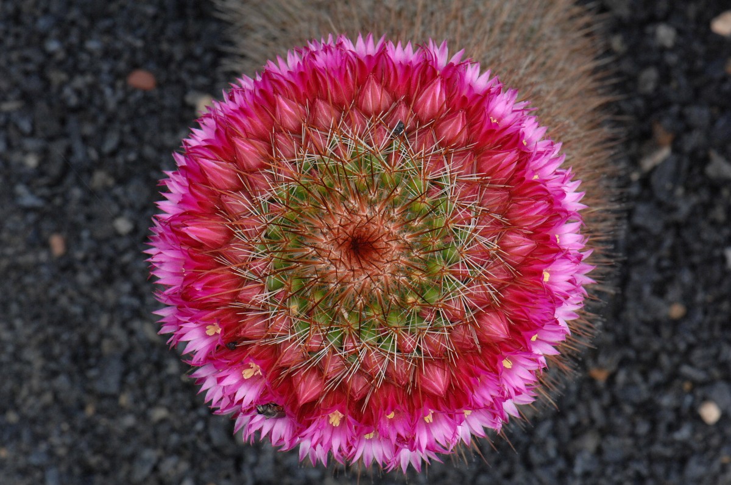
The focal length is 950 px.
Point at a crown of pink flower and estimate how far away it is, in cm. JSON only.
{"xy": [368, 251], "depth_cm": 21.3}
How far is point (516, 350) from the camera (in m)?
0.222
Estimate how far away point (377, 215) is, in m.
0.217
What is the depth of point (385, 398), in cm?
22.3
